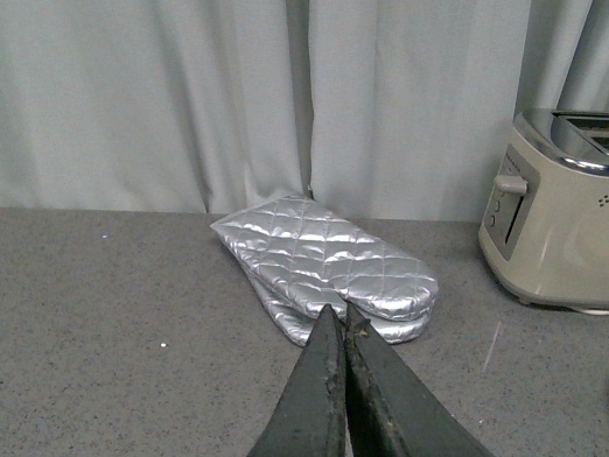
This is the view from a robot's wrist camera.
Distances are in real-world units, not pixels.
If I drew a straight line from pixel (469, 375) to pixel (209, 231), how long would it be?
37.6cm
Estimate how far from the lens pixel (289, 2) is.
54.9cm
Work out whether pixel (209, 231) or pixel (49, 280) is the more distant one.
pixel (209, 231)
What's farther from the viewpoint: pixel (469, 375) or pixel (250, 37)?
pixel (250, 37)
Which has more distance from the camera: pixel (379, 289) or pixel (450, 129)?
pixel (450, 129)
